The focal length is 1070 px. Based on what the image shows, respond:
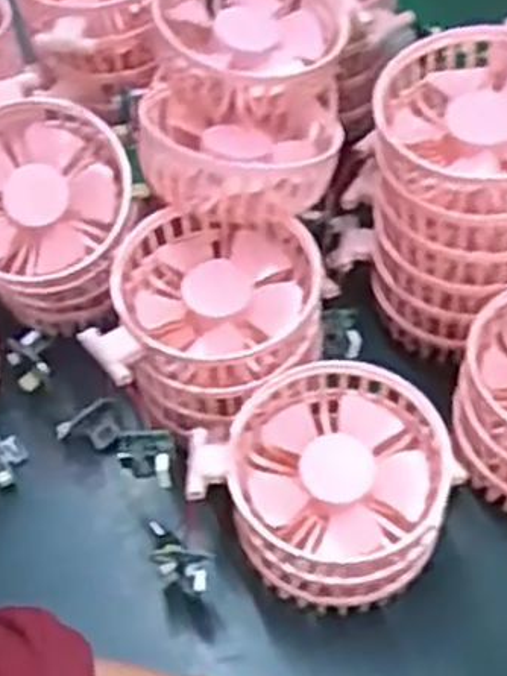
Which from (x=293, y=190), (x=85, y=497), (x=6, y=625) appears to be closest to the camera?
(x=6, y=625)

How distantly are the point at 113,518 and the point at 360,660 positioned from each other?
0.134 meters

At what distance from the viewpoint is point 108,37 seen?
1.771ft

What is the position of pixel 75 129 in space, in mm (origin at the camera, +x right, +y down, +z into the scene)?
(-91, -106, 539)

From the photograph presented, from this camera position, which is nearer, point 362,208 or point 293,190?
point 293,190

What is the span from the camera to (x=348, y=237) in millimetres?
554

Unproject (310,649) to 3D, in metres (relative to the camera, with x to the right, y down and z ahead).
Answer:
(0.026, 0.143, 0.499)

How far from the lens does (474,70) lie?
49.3cm

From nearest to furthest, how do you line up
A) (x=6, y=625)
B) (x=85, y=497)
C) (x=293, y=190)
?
(x=6, y=625) < (x=293, y=190) < (x=85, y=497)

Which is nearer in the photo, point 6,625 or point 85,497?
point 6,625

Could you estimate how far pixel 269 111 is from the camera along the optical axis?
19.59 inches

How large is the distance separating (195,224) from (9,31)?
0.147 m

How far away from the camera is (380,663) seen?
0.498 metres

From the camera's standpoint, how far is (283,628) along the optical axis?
1.651 ft

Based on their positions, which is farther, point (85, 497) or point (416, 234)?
point (85, 497)

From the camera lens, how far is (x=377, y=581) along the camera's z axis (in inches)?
17.98

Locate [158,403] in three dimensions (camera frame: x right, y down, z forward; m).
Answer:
(-0.044, 0.030, 0.497)

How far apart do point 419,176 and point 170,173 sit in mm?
112

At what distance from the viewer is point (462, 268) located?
0.495 metres

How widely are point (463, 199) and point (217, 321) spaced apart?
118 millimetres

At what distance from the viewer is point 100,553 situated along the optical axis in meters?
0.519

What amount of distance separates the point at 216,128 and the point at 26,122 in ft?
0.343

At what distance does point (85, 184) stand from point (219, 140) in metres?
0.075
